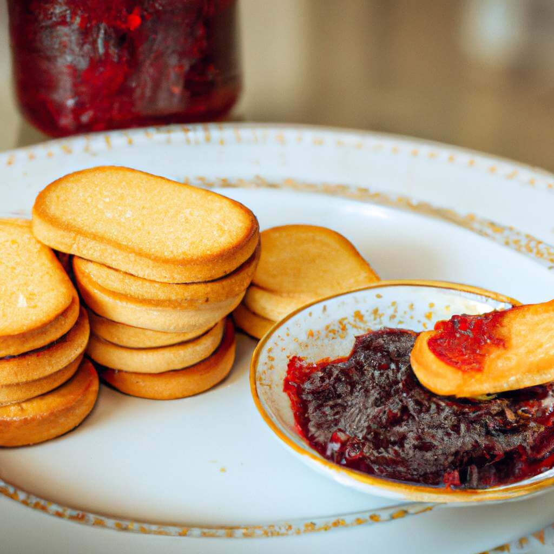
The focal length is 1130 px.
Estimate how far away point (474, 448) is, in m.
0.284
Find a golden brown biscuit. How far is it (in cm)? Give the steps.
Position in the image: (137, 243)
Edge pixels: (34, 204), (257, 243)
Size in pixels = sqrt((257 - 34)^2 + (243 - 204)^2) = 226 px
Physical size: about 6.5 cm
Depth = focal length * physical size / size in pixels = 1130 * 6.5 / 226 = 32.5 cm
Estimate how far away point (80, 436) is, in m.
0.317
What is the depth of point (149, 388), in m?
0.329
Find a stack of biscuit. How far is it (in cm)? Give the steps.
Position in the image: (152, 275)
Edge pixels: (96, 168), (212, 386)
Size in pixels = sqrt((212 - 96)^2 + (386 - 168)^2) = 247 px
Physical size: about 7.0 cm
Depth = focal length * physical size / size in pixels = 1130 * 7.0 / 247 = 32.0 cm
